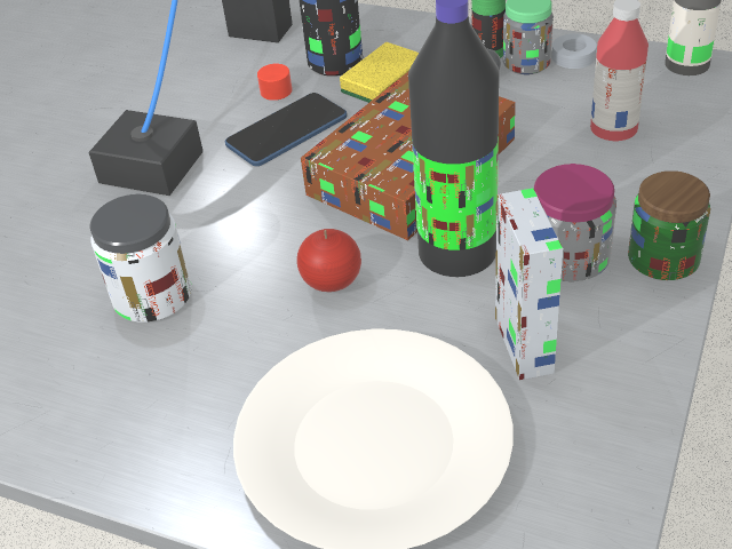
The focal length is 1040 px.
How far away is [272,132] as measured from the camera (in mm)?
1346

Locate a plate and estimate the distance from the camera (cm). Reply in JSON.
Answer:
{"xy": [373, 440], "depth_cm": 97.6}

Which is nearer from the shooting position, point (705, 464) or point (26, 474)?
point (26, 474)

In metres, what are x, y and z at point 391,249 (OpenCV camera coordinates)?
(0.029, -0.028, 1.175)

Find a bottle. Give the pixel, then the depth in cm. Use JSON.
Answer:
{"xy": [455, 145], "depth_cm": 101.2}

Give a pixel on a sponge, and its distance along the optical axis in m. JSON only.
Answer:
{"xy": [378, 71], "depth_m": 1.400}

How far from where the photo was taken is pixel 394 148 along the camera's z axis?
121.6cm

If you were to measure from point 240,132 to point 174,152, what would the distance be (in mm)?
117

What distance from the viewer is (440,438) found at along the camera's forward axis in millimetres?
972

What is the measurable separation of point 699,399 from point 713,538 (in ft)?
1.033

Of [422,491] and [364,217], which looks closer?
[422,491]

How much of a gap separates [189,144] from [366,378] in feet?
1.433

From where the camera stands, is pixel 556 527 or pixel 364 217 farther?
pixel 364 217

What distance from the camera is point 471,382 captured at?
39.48 inches

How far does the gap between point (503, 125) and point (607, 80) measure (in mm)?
133

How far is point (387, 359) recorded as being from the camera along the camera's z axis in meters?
1.039

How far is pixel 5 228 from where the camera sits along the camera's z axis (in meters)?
1.257

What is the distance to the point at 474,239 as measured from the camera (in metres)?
1.100

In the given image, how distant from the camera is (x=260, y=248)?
119.4 centimetres

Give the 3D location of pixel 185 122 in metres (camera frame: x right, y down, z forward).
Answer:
(-0.226, -0.190, 1.299)
